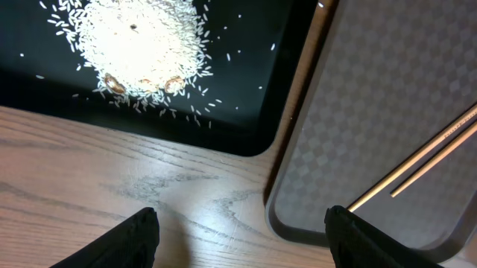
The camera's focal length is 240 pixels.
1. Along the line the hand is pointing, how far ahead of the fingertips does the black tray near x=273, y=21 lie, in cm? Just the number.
18.4
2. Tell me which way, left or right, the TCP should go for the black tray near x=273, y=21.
right
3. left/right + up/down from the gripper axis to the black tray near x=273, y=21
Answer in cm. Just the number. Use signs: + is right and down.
[3.2, -6.7]
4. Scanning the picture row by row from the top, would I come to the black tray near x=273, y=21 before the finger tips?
yes
